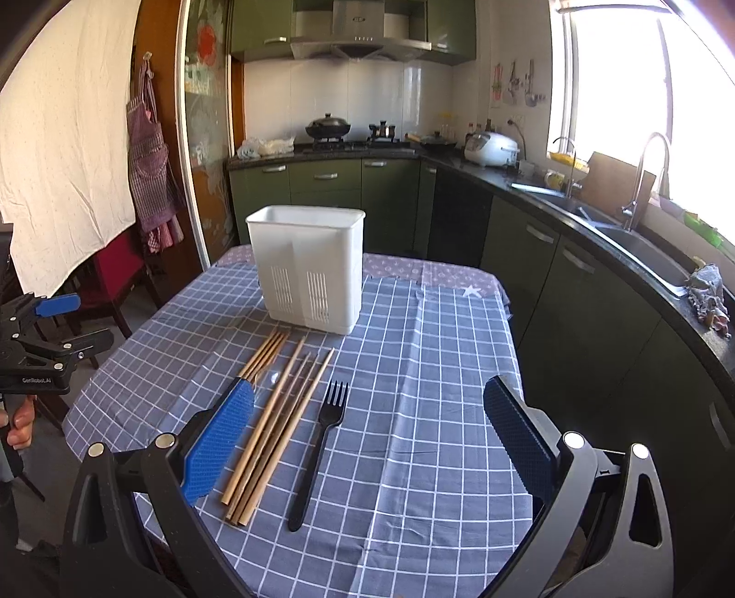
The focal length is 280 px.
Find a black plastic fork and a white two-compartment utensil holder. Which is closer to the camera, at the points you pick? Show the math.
Black plastic fork: pixel (319, 446), depth ~ 24.9 cm
White two-compartment utensil holder: pixel (310, 269), depth ~ 33.1 cm
Compare the depths: 24.9 < 33.1
Closer: black plastic fork
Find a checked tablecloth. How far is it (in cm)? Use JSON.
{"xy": [437, 368], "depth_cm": 33.7}
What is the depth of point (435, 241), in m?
1.663
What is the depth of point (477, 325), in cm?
40.3
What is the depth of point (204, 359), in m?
0.337
